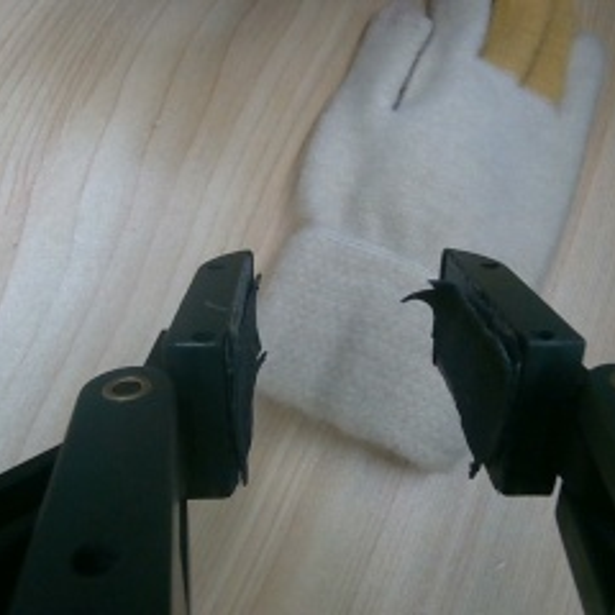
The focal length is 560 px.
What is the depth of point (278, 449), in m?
0.17
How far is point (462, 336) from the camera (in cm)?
9.7
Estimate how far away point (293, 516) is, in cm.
16.3
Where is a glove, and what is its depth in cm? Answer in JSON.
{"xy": [444, 149], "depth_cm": 17.2}
